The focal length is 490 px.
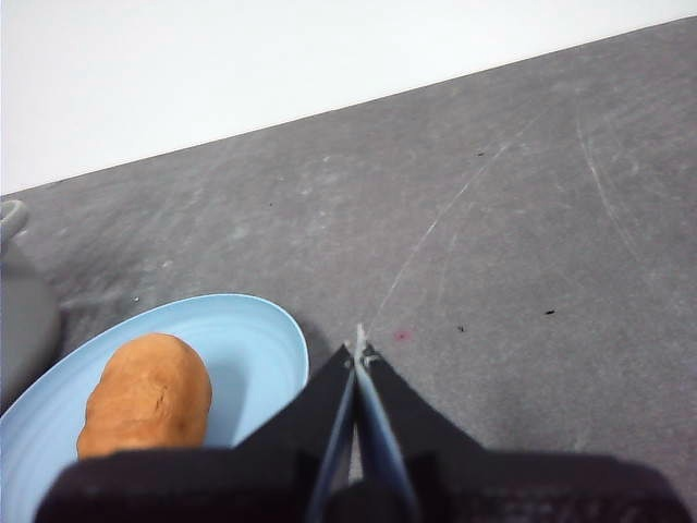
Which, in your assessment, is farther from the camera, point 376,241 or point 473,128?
point 473,128

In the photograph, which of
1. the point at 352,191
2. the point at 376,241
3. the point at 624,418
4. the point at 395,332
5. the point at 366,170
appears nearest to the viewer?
the point at 624,418

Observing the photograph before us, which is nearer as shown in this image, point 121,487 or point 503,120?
point 121,487

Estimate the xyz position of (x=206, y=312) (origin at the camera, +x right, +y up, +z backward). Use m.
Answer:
(-0.110, -0.038, -0.358)

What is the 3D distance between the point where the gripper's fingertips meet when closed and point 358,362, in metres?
0.020

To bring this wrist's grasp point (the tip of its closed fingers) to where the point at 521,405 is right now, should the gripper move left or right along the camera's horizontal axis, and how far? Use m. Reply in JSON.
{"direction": "right", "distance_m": 0.083}

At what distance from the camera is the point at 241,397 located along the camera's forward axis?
301mm

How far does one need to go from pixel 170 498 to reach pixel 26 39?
88.1 cm

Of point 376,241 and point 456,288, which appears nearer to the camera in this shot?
point 456,288

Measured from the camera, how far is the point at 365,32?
69.6 cm

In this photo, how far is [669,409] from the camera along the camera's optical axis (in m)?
0.227

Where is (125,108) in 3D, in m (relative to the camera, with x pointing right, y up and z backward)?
(-0.362, 0.237, -0.772)

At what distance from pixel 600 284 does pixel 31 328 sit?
14.97 inches

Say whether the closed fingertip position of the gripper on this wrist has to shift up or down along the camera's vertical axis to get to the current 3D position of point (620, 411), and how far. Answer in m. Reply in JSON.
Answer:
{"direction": "down", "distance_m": 0.045}

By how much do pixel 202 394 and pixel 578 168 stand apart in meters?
0.346

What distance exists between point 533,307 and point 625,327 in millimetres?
50

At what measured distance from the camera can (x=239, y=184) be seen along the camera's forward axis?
1.972 feet

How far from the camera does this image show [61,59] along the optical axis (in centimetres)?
73.2

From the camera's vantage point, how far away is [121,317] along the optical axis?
1.366 ft

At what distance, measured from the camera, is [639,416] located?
0.227 meters

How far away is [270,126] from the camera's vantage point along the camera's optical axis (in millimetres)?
769

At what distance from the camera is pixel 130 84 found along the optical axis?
75.0cm

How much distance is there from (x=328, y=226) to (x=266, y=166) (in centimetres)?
21.4

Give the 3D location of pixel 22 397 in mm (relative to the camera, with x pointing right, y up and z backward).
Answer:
(-214, -88, -314)

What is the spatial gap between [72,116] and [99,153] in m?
0.067

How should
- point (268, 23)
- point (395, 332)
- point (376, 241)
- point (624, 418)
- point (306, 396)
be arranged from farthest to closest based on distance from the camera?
1. point (268, 23)
2. point (376, 241)
3. point (395, 332)
4. point (624, 418)
5. point (306, 396)

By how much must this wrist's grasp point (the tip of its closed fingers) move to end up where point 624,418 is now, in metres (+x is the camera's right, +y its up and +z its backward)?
(0.124, -0.048, -0.095)
